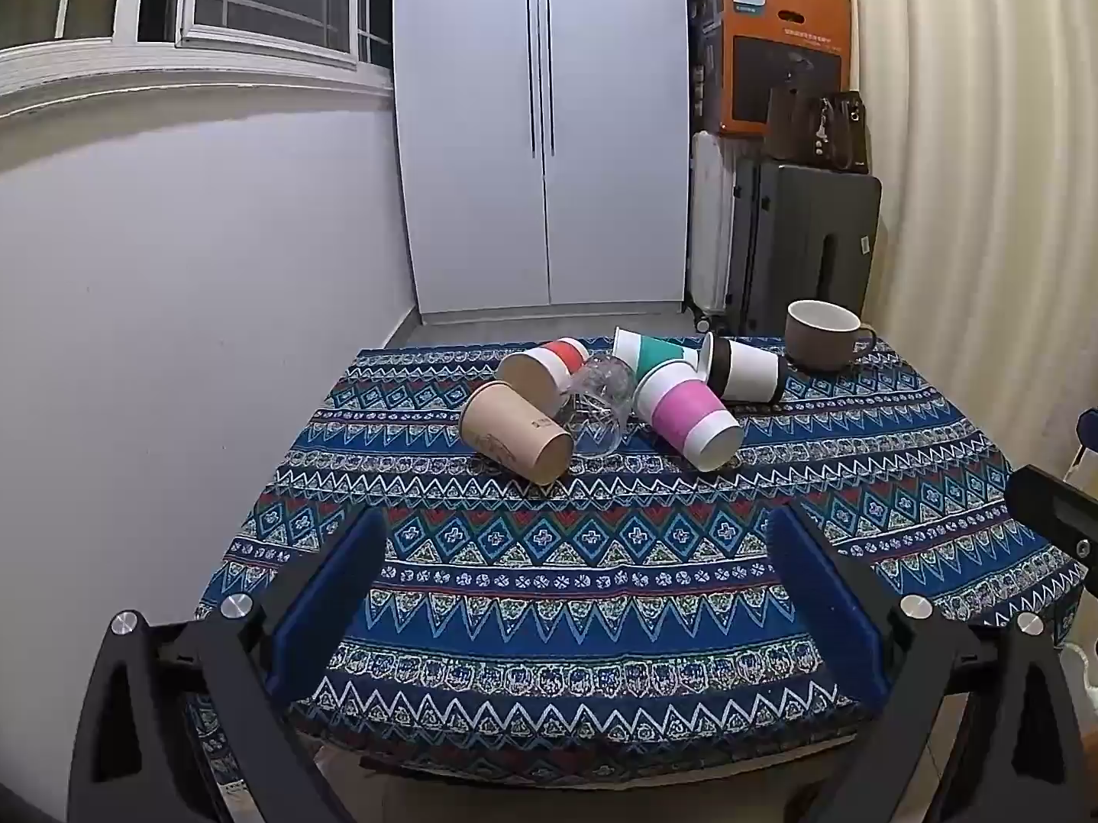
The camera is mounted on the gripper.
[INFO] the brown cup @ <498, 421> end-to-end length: 10 centimetres
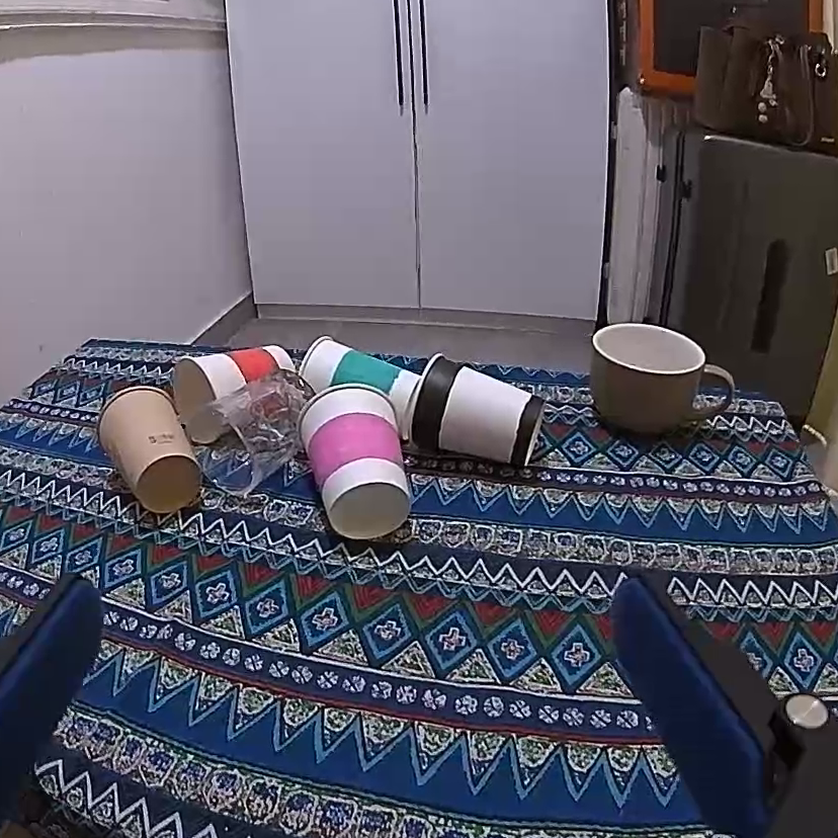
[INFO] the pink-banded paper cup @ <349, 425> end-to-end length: 11 centimetres
